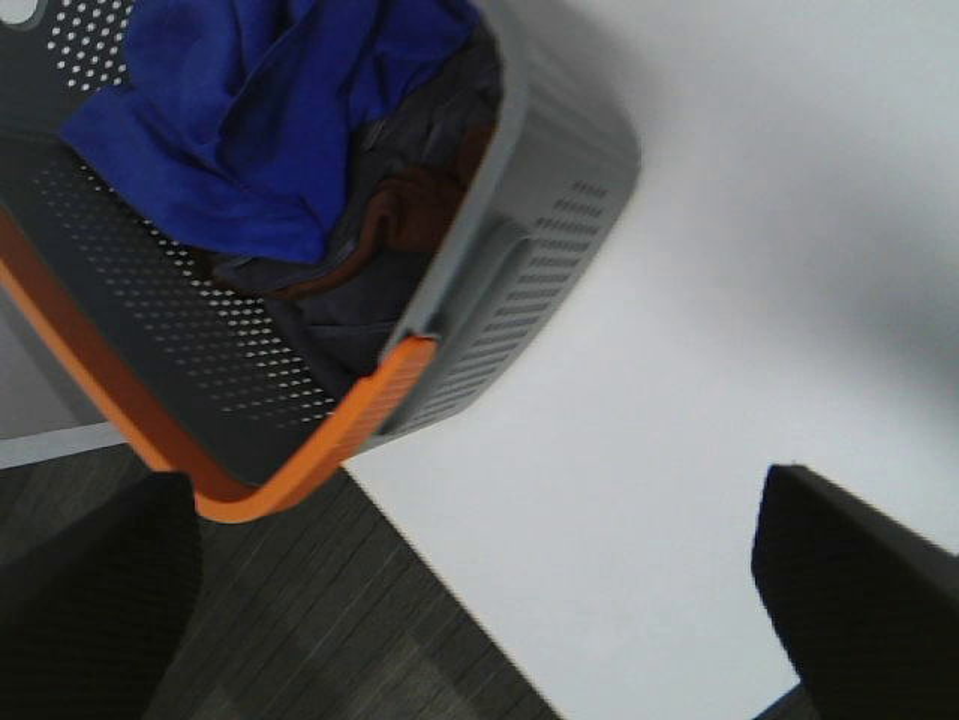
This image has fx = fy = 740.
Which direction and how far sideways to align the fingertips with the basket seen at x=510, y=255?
0.7 inches to the right.
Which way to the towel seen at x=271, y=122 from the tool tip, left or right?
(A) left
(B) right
(A)
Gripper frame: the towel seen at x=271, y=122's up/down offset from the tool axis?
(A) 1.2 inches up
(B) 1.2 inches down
(A)
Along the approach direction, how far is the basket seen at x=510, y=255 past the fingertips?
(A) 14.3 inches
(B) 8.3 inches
(B)
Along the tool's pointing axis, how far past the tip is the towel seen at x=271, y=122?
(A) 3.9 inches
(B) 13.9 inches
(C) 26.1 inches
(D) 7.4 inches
(B)
